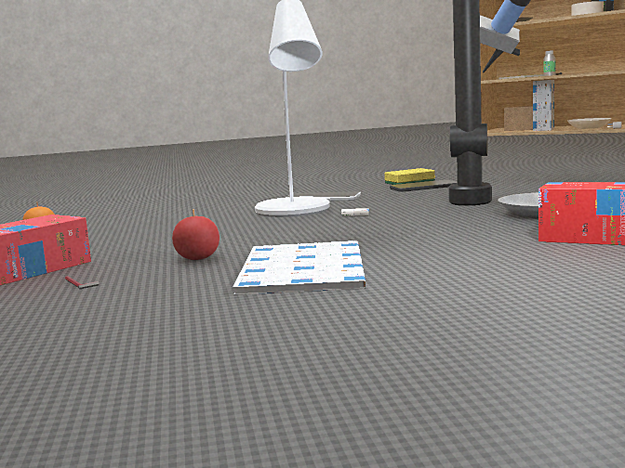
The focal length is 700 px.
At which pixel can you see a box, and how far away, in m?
(591, 213), 0.948 m

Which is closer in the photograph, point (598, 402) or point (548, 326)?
point (598, 402)

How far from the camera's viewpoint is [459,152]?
131.7 centimetres

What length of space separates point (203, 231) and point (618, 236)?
55.3 cm

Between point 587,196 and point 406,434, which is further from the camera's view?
point 587,196

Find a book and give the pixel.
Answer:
[301,268]

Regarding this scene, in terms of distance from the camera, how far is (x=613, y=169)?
5.555 ft

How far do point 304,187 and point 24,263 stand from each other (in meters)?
0.890

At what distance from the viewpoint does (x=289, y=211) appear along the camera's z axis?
131.6 centimetres

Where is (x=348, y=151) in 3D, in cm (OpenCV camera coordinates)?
(13.7, -31.6, 270.8)

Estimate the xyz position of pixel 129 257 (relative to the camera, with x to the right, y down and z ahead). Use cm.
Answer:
(-27.6, 3.6, 105.1)

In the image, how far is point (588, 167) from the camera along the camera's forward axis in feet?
5.769

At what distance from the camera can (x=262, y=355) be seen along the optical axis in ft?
2.021

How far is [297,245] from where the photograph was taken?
1015 mm

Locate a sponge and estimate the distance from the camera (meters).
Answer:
(409, 176), 1.663 meters

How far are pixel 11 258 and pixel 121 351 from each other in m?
0.378

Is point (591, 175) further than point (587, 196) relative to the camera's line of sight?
Yes

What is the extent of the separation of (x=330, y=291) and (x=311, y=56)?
1.413ft

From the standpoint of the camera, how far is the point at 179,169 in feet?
8.022

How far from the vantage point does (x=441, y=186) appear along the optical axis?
61.80 inches
